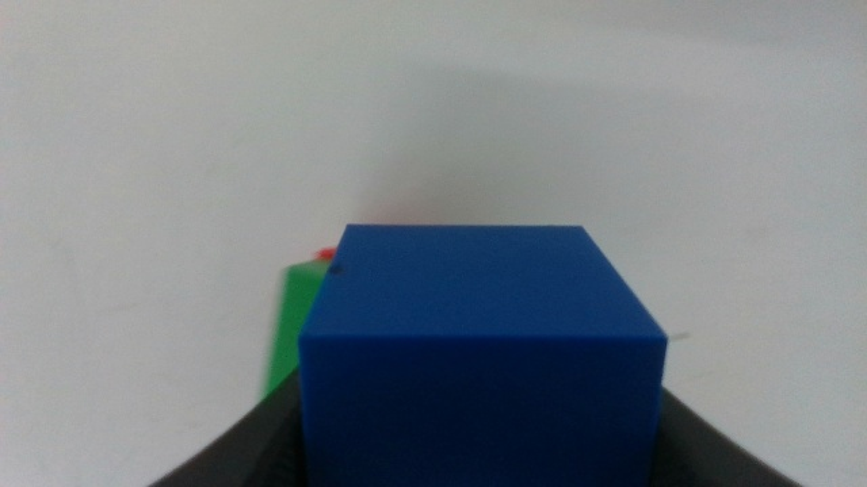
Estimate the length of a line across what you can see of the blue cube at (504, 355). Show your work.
Actual span ≈ 5.2 cm
Endpoints: (300, 355), (664, 355)
Span in pixels = 664 - 300 = 364 px
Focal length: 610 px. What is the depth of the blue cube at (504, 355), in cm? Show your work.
Depth = focal length * actual span / span in pixels = 610 * 5.2 / 364 = 8.7 cm
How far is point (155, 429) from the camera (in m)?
0.29
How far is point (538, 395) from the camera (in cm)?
9.0
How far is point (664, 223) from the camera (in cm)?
27.8
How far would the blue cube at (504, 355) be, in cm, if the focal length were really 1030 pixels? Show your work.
Depth = focal length * actual span / span in pixels = 1030 * 5.2 / 364 = 14.7 cm
